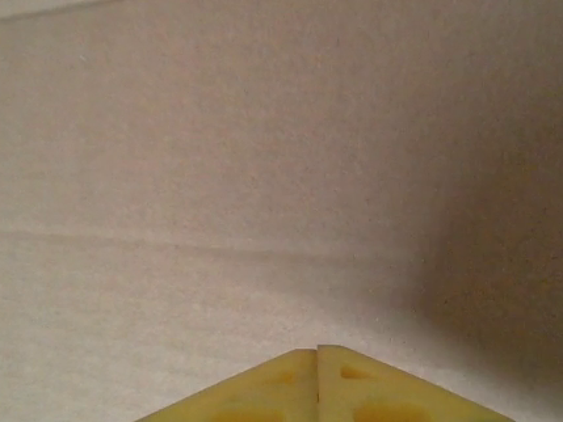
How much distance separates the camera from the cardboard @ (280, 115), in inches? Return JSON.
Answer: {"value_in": 5.1}
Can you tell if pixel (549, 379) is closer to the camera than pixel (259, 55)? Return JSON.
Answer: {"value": true}
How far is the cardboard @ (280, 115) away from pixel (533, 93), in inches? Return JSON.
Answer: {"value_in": 2.3}
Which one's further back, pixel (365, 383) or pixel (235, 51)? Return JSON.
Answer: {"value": "pixel (235, 51)"}
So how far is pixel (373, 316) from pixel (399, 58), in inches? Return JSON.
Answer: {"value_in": 2.3}
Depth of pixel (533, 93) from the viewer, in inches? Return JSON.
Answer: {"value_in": 4.0}
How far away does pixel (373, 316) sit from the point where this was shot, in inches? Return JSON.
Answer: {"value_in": 4.7}
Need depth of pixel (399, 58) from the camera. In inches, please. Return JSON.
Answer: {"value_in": 4.5}
